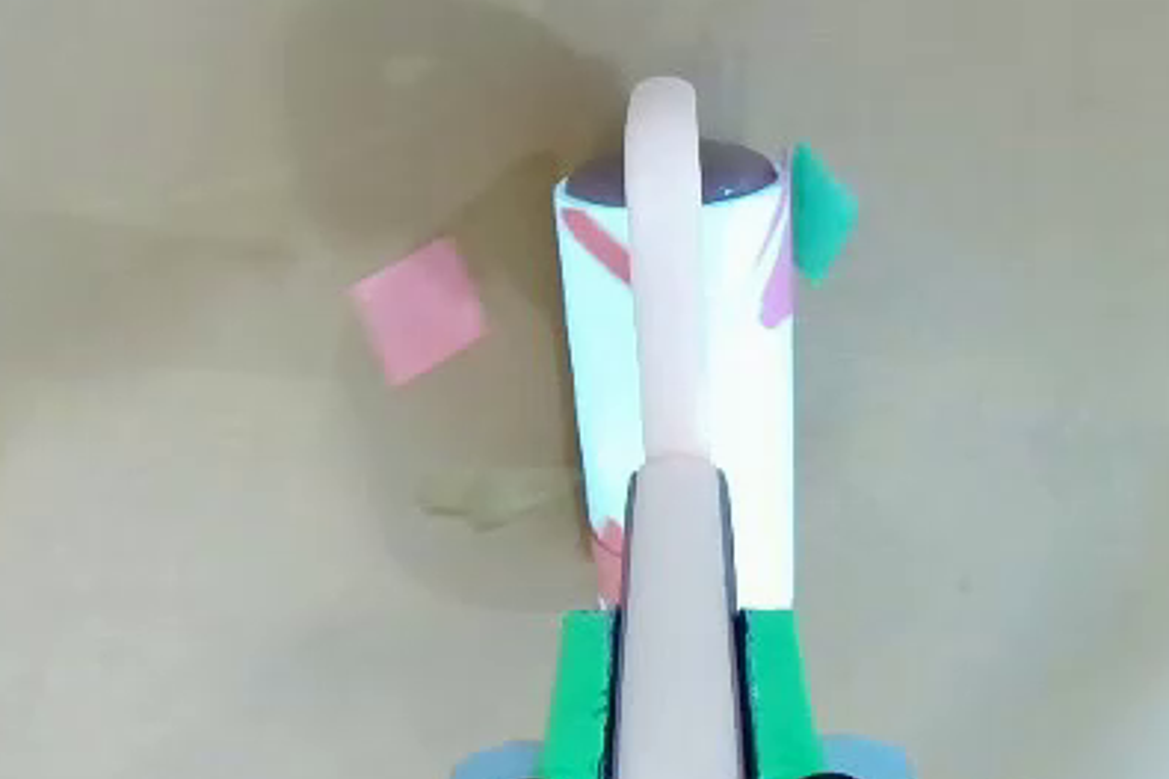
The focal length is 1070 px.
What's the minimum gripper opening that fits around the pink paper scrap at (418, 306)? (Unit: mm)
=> 24 mm.
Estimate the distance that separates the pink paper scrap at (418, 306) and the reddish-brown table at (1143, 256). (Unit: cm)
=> 22.2 cm.
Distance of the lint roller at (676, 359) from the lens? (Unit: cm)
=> 16.0 cm.
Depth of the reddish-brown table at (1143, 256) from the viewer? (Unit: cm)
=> 31.1 cm.
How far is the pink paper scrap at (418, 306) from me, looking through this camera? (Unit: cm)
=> 21.4 cm.
